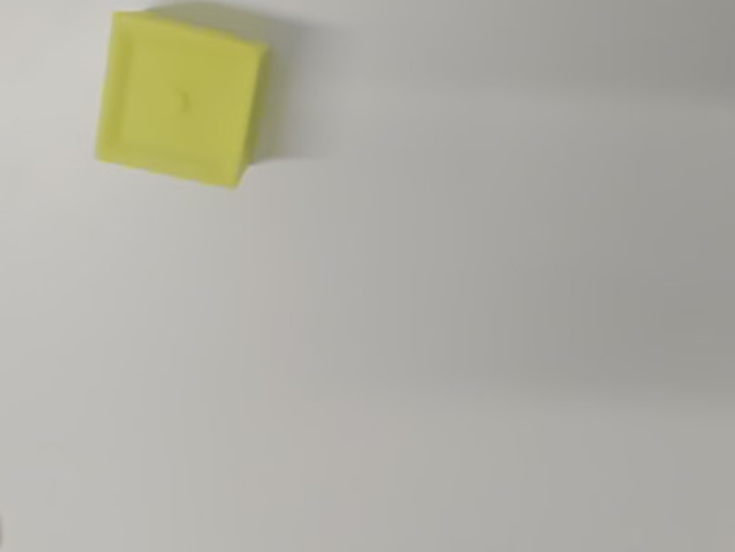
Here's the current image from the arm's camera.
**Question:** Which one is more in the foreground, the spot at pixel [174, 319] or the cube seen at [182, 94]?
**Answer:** the cube seen at [182, 94]

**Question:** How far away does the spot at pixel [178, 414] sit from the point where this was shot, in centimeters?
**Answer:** approximately 44.5 cm

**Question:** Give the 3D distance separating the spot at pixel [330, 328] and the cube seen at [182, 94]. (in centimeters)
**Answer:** approximately 13.3 cm

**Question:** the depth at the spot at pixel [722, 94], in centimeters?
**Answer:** approximately 41.1 cm

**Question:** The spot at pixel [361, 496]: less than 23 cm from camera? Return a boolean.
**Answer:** false

